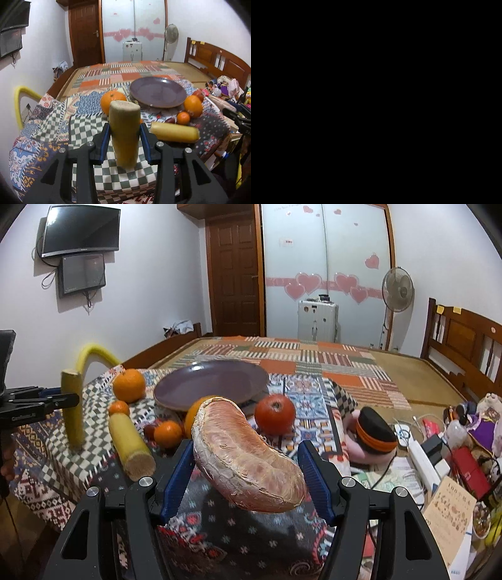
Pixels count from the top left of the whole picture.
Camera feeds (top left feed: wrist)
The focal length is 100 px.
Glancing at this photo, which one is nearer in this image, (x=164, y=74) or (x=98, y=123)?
(x=98, y=123)

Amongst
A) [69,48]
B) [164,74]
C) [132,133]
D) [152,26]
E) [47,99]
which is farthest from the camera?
[69,48]

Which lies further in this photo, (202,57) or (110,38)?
(110,38)

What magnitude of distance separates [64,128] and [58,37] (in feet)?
7.856

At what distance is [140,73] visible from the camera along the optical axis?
0.949m

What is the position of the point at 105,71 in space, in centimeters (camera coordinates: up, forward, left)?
(33.5, 102.6, 22.9)

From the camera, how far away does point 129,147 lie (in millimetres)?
110

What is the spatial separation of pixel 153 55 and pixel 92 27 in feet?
5.720

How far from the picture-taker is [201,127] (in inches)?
7.50

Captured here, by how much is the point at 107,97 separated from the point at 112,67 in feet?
3.208

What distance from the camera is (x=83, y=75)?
0.974 m

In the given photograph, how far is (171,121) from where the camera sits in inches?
7.91

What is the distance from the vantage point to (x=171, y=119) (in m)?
0.206

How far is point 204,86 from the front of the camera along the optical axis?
754 millimetres

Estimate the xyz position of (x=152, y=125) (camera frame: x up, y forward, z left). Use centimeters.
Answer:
(-4.6, 17.5, -5.0)

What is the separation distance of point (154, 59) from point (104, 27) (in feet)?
4.522

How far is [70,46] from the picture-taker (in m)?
2.053
